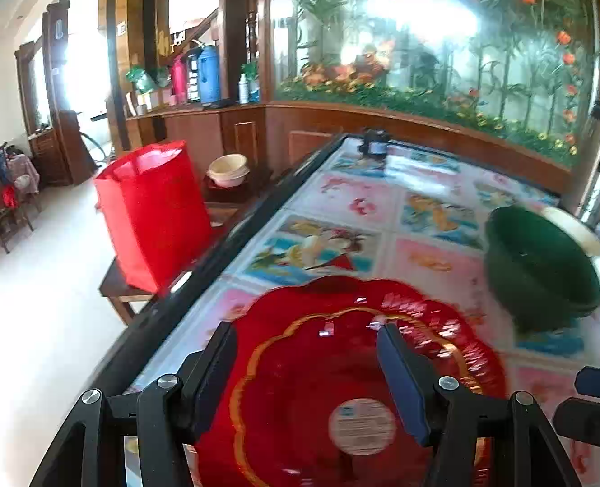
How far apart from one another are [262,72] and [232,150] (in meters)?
0.447

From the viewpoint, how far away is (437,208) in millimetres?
391

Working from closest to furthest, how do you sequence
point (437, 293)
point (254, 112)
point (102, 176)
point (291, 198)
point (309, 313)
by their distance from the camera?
point (309, 313)
point (437, 293)
point (291, 198)
point (102, 176)
point (254, 112)

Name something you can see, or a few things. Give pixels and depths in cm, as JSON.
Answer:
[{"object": "dark green bowl", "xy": [540, 269], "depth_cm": 26.7}, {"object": "table", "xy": [427, 256], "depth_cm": 30.1}, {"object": "larger red plate", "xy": [445, 328], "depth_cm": 16.9}, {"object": "red bag", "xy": [152, 211], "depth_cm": 50.3}]

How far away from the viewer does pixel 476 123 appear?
1032 millimetres

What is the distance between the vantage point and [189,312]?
23.5 centimetres

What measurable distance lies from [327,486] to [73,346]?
4.590ft

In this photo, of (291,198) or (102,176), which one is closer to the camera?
(291,198)

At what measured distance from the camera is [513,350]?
7.49 inches

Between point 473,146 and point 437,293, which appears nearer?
point 437,293

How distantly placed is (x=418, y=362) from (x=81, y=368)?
53.05 inches

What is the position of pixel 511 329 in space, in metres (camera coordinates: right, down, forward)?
(0.211, 0.082, 0.209)

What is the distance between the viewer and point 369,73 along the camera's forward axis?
1108 mm

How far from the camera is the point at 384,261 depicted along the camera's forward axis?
29.3 cm

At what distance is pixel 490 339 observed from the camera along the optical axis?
203 mm

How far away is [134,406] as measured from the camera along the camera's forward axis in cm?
6.3

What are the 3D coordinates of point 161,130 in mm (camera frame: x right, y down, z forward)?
(-995, -825, 1716)

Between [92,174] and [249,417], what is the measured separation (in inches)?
149.67
